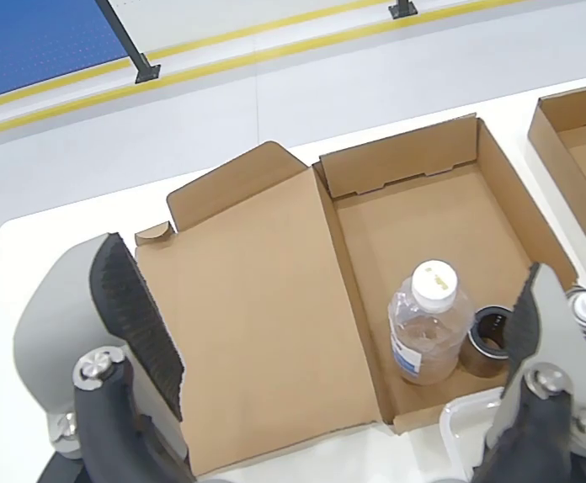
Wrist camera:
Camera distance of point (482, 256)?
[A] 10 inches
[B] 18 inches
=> [B]
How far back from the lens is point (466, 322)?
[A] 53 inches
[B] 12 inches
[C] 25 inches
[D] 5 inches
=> [B]
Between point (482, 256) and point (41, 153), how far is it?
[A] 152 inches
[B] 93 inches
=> [B]
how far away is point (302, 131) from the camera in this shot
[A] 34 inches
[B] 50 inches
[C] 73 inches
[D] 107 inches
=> [C]
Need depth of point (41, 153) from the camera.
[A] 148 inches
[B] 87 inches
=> [B]
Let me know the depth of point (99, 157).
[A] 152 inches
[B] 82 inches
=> [B]
